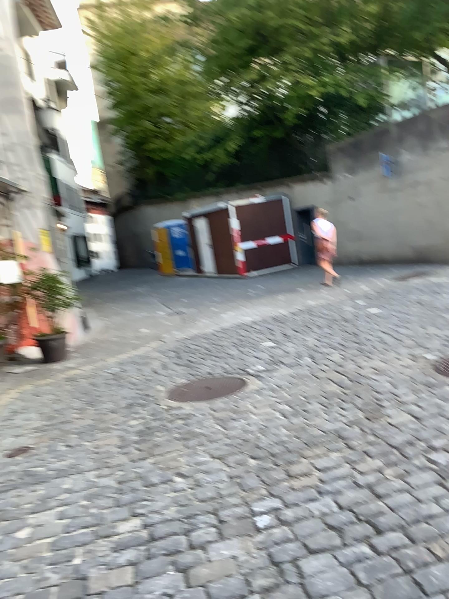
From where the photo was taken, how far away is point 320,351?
195 inches

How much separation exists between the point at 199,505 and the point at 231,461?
0.48 m

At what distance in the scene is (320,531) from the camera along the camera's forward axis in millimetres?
2086

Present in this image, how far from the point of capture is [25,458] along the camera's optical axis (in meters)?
3.38

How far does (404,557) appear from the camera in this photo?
1855 millimetres

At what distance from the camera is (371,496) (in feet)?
7.48

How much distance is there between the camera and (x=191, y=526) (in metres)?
2.26

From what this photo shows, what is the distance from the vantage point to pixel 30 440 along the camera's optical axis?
12.3 ft

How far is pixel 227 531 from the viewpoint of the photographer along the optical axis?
219cm

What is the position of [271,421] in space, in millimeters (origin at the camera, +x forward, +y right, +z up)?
(3389, 326, -874)

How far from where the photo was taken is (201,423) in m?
3.54

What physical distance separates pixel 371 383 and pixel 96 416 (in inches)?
86.9

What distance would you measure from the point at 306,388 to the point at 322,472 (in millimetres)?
1367

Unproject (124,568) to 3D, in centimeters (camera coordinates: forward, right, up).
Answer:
(204, -41, -113)

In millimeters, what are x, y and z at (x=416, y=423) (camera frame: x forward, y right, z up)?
(2955, 1147, -776)

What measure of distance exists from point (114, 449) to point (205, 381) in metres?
1.37
